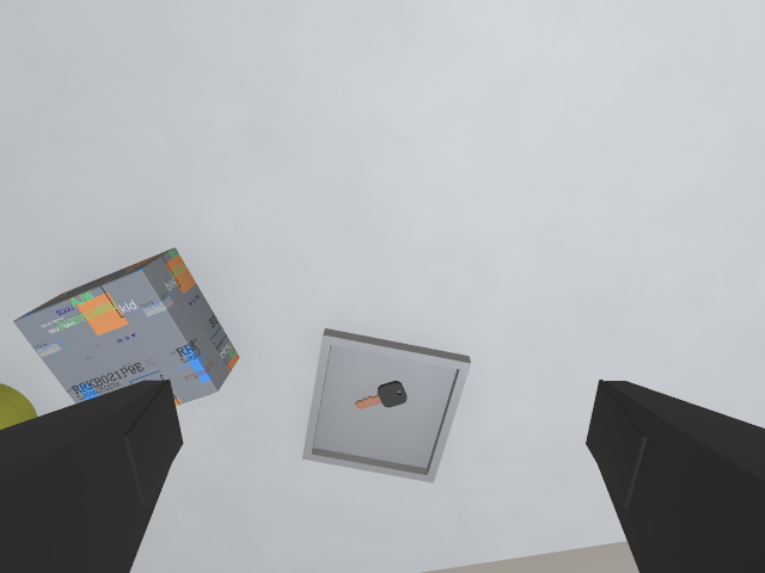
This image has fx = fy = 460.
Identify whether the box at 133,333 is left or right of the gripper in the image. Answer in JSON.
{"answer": "left"}
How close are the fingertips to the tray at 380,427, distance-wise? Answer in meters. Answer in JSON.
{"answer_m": 0.292}
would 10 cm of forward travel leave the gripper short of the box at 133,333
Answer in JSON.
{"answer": true}
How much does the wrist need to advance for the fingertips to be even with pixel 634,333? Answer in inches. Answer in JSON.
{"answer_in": 8.7}
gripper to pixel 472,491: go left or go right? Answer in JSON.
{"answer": "right"}
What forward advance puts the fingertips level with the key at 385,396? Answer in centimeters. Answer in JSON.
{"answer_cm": 22.0}
